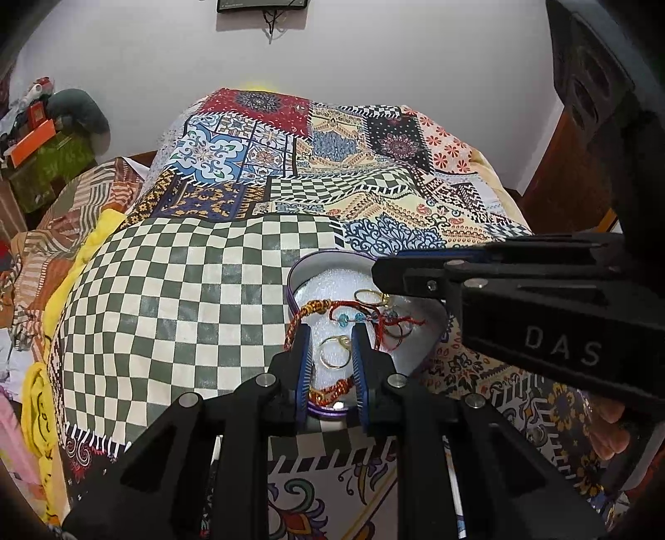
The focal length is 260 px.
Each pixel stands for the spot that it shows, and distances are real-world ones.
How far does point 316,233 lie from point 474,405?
172 mm

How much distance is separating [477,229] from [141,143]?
62.04 inches

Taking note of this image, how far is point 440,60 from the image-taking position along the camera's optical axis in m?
0.951

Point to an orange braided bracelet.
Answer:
[316,308]

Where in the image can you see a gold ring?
(334, 352)

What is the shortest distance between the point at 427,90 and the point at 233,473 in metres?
1.577

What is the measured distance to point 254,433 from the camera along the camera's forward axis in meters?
0.055

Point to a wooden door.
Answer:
(557, 178)

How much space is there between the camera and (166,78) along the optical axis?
2.571 feet

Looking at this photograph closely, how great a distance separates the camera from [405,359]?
128 mm

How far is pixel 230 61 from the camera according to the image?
32.91 inches

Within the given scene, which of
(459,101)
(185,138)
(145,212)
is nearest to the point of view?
(145,212)

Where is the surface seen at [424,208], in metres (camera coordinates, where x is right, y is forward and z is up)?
(0.103, 0.273, 0.067)

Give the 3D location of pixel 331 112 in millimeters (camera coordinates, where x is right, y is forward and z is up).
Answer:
(-5, 536, 373)

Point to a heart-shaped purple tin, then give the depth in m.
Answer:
(293, 277), 0.156 m

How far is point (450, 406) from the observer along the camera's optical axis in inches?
2.62

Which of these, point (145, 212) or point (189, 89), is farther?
point (189, 89)

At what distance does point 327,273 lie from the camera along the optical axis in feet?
0.564

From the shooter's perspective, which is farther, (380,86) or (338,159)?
(380,86)

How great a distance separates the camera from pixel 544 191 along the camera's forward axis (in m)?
1.403

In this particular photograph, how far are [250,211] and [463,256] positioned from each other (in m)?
0.199
